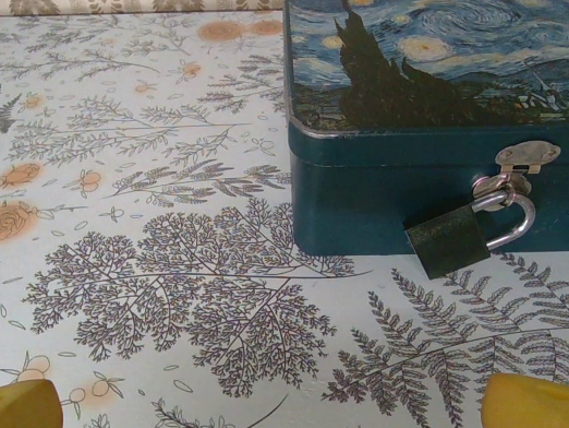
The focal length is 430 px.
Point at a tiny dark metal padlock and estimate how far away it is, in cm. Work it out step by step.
Pixel: (449, 242)
Edge pixels: (417, 256), (533, 206)
Size in the image = √((533 − 417)² + (256 − 206)²) = 126 px
Physical size ≈ 5.0 cm
Distance = focal length × physical size ÷ size in the image = 430 × 5.0 ÷ 126 = 17.1 cm
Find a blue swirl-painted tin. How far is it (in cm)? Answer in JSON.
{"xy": [412, 84], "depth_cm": 17.0}
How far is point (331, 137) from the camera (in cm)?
15.3
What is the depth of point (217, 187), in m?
0.24
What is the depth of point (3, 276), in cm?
20.8
